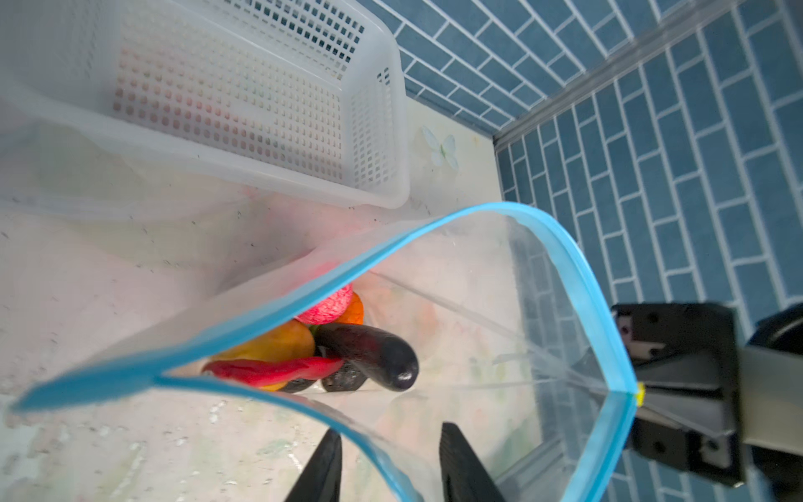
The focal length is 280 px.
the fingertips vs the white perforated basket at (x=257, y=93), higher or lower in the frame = lower
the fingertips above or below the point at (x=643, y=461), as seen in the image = above
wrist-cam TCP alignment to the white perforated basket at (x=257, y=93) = left by 17.3 cm, up by 12.2 cm
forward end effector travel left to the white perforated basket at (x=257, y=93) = 37.9 cm
